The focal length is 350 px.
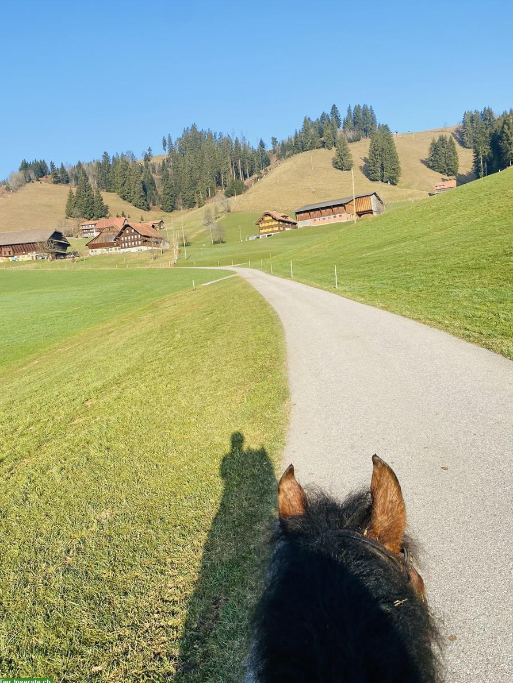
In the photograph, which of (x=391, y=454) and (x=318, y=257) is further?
(x=318, y=257)

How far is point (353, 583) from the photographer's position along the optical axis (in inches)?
52.0

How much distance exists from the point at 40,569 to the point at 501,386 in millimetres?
6631

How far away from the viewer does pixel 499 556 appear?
2711 mm

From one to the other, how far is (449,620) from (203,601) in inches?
67.0

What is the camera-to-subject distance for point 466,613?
231 cm

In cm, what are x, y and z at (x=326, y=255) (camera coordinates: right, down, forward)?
(796, -984, 4024)

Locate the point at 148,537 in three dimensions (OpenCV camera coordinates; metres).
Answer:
(-1.07, 1.93, 3.48)

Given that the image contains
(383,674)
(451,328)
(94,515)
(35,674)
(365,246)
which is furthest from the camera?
(365,246)

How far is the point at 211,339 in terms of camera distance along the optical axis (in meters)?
12.2

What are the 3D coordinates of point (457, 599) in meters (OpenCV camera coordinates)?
(1.36, 1.75, 2.40)

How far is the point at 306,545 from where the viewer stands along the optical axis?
1.52 meters

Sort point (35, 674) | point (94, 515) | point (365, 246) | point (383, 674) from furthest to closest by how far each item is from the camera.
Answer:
1. point (365, 246)
2. point (94, 515)
3. point (35, 674)
4. point (383, 674)

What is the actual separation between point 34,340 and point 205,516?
68.0 feet

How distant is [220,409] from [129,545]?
10.6ft

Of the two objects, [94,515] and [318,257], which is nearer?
[94,515]

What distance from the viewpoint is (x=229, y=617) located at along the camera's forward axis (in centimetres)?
254

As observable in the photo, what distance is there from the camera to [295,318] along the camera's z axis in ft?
44.6

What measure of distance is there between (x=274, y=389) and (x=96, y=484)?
3.57m

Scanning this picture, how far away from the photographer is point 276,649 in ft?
3.89

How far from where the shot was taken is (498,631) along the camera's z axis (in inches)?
86.1

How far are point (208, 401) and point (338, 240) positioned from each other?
43.3 metres

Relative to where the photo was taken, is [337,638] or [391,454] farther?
[391,454]
